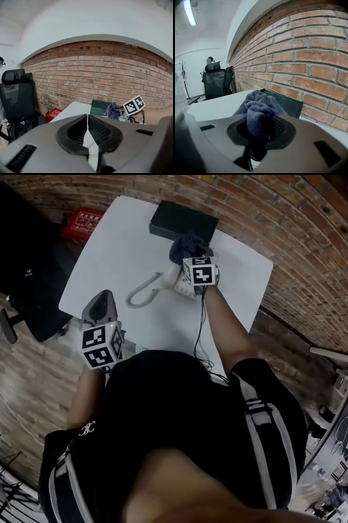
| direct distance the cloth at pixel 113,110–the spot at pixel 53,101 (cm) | 87.2 |
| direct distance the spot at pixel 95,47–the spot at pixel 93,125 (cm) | 62.7 |
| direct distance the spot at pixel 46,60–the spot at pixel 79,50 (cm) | 55.9 |
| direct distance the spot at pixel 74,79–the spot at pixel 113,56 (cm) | 48.4 |
